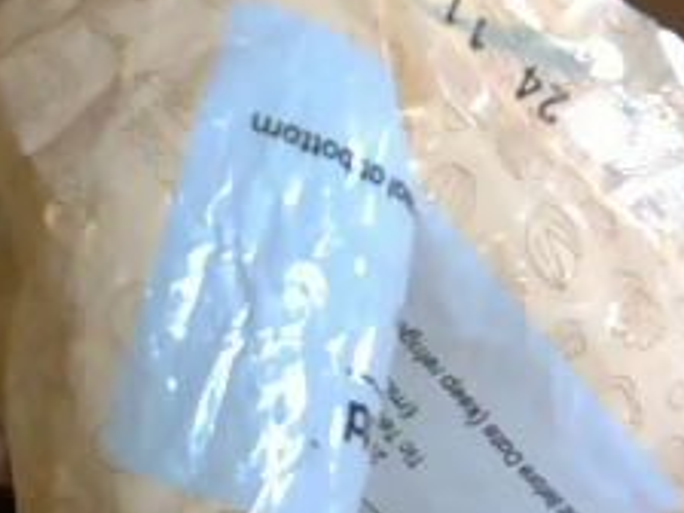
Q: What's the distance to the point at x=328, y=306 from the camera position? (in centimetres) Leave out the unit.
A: 6.5
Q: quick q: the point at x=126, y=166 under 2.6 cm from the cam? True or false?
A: false
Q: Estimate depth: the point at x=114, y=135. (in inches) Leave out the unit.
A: 2.5
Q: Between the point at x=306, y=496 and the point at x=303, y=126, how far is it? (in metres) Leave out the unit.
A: 0.024
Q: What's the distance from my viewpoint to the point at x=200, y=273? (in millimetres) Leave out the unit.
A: 61
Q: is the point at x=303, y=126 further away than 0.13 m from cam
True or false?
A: false
